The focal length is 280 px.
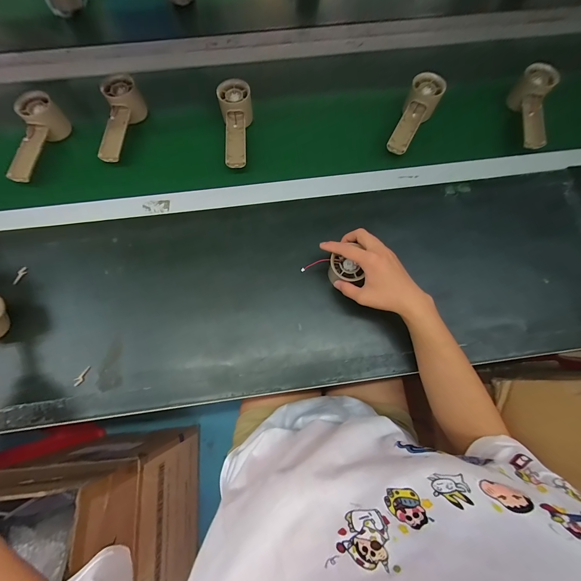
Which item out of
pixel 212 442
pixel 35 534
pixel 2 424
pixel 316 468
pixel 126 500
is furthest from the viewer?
pixel 212 442

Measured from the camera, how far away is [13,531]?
65.0 centimetres

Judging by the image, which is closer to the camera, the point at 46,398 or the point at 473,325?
the point at 46,398

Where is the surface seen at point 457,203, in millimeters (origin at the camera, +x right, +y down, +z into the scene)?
(287, -149, 481)

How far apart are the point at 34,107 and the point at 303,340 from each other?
60.3 cm

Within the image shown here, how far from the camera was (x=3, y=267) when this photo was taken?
1.439 feet

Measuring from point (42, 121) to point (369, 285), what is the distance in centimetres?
61.7

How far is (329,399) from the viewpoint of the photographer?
526mm

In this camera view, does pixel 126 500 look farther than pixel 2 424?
Yes

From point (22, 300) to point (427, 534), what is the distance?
1.899 feet

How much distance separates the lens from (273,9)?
2.263 ft

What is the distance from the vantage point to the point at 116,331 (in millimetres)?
416

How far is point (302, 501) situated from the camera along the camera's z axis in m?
0.210

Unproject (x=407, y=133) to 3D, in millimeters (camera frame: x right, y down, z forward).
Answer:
(205, -275, 491)

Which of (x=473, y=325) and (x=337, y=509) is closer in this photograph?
(x=337, y=509)

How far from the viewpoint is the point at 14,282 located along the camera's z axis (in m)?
0.431

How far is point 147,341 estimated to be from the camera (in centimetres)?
41.3

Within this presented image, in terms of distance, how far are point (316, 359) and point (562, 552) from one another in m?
0.276

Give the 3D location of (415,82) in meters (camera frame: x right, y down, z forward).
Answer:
(0.223, -0.372, 0.501)

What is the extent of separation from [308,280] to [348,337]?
0.103 metres

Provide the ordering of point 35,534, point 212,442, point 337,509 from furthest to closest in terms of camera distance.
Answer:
point 212,442 → point 35,534 → point 337,509

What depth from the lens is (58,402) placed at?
15.14 inches

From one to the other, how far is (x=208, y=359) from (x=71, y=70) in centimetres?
63.1
